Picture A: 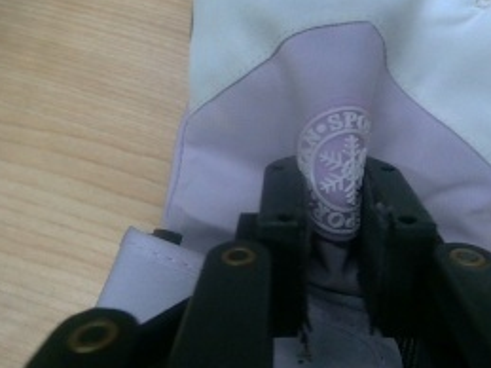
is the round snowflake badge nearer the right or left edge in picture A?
right
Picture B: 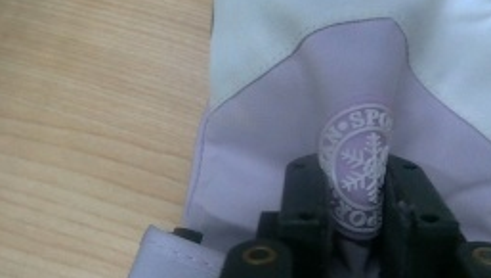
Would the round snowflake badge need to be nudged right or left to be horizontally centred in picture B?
left
